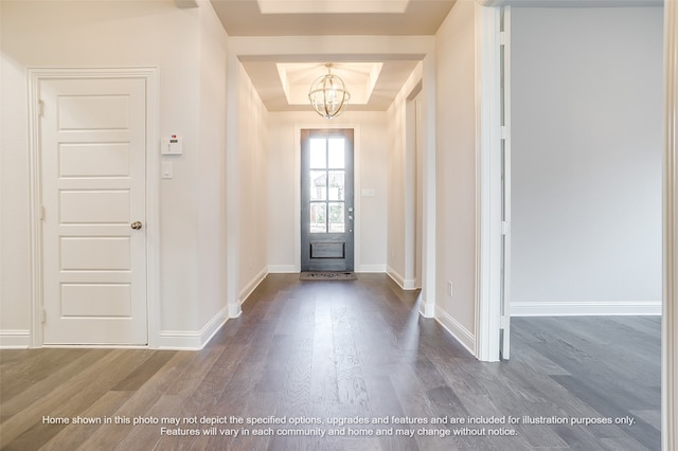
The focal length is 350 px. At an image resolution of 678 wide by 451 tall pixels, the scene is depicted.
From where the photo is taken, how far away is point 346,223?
5898 mm

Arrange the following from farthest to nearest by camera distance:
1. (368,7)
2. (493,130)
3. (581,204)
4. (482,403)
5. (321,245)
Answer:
1. (321,245)
2. (581,204)
3. (368,7)
4. (493,130)
5. (482,403)

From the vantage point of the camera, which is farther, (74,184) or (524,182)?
(524,182)

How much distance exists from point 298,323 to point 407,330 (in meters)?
0.98

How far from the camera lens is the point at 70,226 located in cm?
265

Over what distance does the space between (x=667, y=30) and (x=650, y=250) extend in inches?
126

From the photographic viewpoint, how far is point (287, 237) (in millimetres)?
5879

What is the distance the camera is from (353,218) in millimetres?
5879

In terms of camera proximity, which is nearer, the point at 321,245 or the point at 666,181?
the point at 666,181

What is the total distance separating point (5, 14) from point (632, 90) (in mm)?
5528

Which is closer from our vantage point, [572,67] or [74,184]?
[74,184]

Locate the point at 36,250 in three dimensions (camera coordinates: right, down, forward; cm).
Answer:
(-229, 19, 264)

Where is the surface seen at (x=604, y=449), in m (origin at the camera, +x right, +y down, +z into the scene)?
(1.12, 0.94, 1.47)

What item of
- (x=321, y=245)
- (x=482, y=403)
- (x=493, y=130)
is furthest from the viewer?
(x=321, y=245)

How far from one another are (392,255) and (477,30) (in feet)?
11.6

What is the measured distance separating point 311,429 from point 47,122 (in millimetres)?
2890

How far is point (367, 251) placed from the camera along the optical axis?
593cm

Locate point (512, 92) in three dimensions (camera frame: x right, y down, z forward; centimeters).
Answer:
(172, -132, 346)

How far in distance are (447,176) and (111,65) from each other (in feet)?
9.20

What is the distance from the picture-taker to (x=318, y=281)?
16.9 feet

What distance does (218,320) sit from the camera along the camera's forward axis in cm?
308

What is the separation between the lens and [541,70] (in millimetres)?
3475

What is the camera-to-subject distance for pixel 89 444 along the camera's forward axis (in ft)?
4.99
